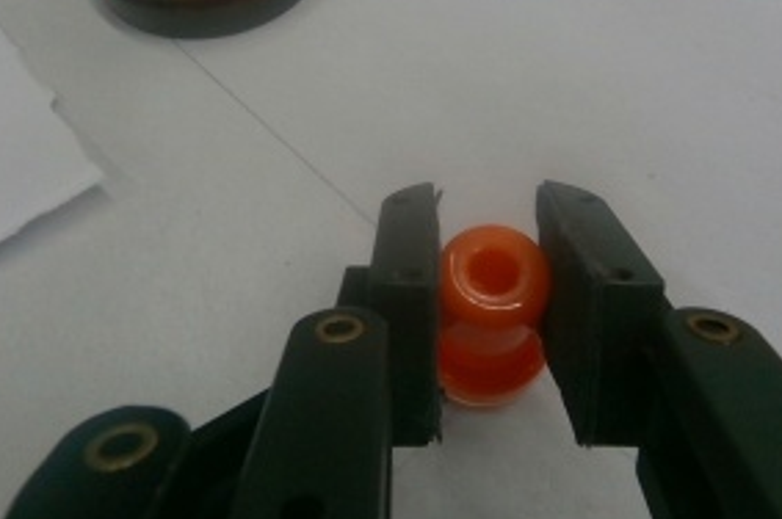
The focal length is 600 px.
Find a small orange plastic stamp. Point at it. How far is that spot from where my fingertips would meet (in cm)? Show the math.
Where the fingertips would meet: at (483, 236), depth ≈ 11.2 cm
Small orange plastic stamp: at (496, 271), depth ≈ 9.1 cm
Forward = object depth - fingertip depth = 9.1 - 11.2 = -2.1 cm
Right of the fingertips ≈ 0.0 cm
Down from the fingertips ≈ 0.4 cm
Total distance = sqrt(forward^2 + right^2 + down^2) = sqrt((-2.1)^2 + 0.0^2 + 0.4^2) = 2.1 cm
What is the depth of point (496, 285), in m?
0.091
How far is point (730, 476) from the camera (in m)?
0.051
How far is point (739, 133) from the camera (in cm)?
16.4
